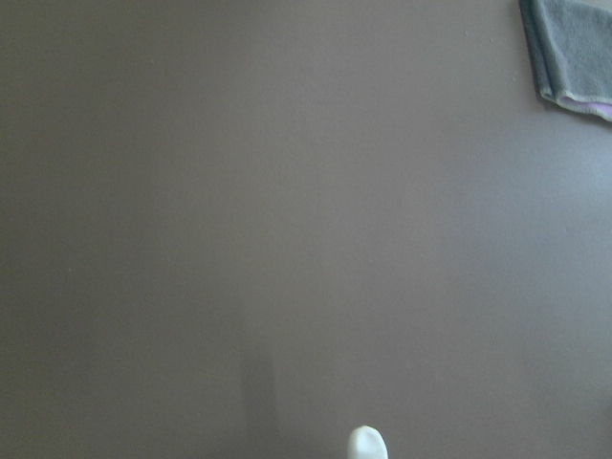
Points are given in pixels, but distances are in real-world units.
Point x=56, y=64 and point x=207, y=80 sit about 87 mm from each other.
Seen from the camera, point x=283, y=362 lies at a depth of 252 mm.
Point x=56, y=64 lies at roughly 259 mm from the camera.
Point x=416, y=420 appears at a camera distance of 268 mm.
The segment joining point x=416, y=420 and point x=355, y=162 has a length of 170 mm.
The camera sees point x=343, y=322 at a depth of 271 mm.
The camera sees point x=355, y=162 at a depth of 309 mm.
